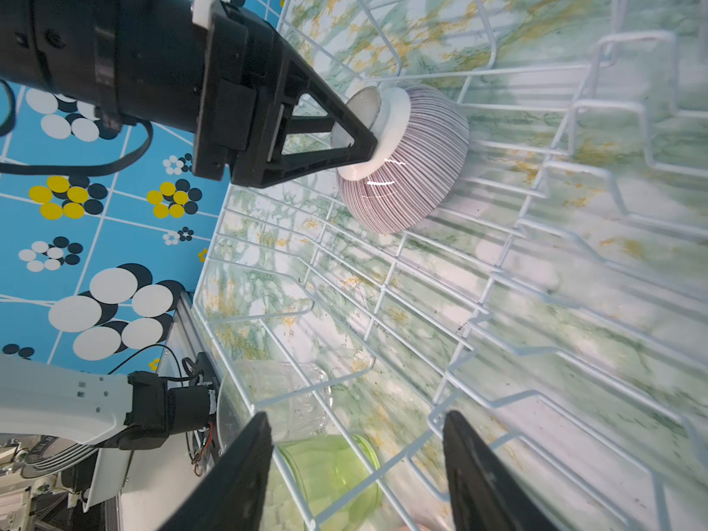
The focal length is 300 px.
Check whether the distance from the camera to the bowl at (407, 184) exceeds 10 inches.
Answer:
Nope.
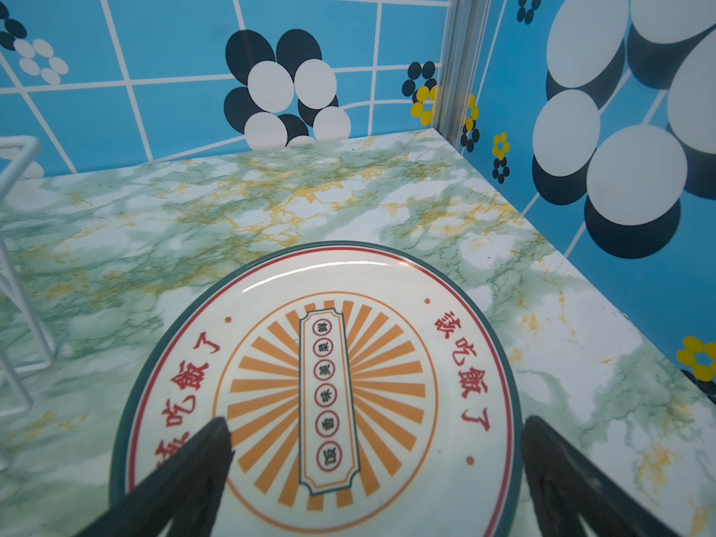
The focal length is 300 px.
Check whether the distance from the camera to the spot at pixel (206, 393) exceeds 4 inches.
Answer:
Yep.
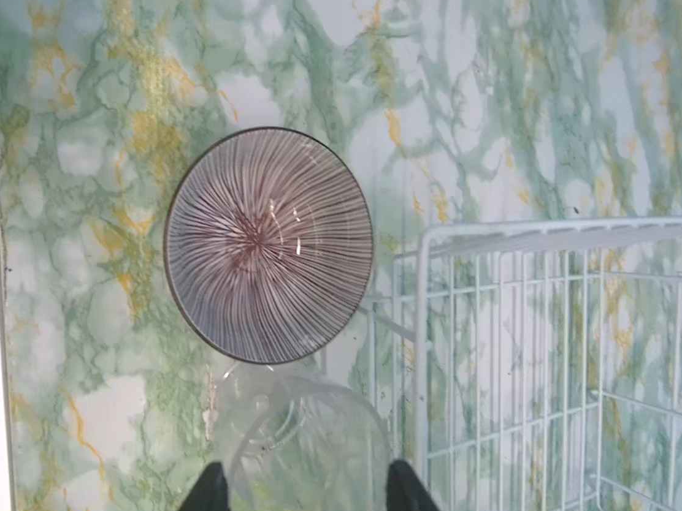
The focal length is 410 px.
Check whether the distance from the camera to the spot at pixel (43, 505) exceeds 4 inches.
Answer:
Yep.
